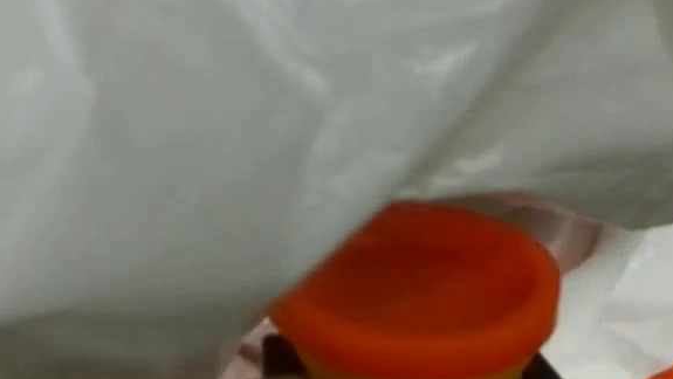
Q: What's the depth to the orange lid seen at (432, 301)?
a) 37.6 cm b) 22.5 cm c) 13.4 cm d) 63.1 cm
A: c) 13.4 cm
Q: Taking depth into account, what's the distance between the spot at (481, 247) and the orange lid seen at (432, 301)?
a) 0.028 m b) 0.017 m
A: b) 0.017 m
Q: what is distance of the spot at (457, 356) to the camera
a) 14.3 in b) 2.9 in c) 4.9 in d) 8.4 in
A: c) 4.9 in
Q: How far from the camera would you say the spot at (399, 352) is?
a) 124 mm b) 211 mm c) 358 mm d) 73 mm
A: a) 124 mm
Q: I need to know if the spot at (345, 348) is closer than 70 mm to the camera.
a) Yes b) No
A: b) No
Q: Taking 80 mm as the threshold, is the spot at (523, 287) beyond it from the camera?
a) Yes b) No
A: a) Yes
